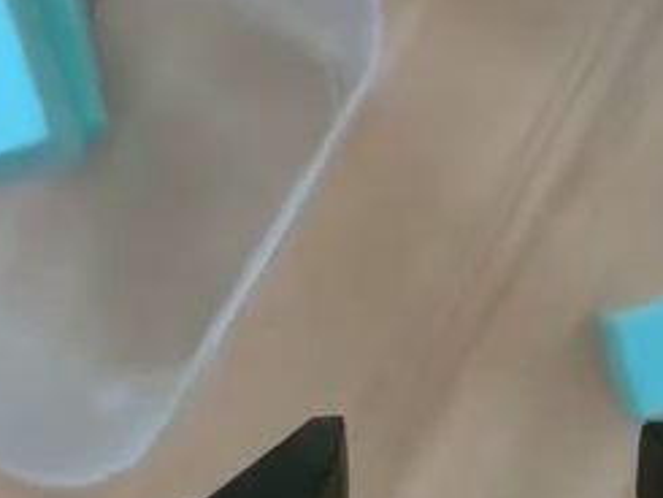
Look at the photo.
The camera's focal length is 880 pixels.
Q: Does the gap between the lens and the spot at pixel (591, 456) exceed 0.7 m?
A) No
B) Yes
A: A
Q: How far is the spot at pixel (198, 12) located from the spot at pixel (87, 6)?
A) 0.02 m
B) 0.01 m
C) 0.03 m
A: C
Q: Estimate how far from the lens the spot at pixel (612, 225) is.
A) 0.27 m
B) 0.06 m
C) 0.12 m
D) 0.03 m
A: A
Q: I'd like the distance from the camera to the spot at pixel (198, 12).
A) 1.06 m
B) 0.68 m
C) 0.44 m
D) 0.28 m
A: D
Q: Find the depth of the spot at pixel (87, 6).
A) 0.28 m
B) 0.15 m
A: A
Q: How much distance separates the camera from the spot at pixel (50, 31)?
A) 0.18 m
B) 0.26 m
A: B
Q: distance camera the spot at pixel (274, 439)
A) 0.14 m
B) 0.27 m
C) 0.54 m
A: B
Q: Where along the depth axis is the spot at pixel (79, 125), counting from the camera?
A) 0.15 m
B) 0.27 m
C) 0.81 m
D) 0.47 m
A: B
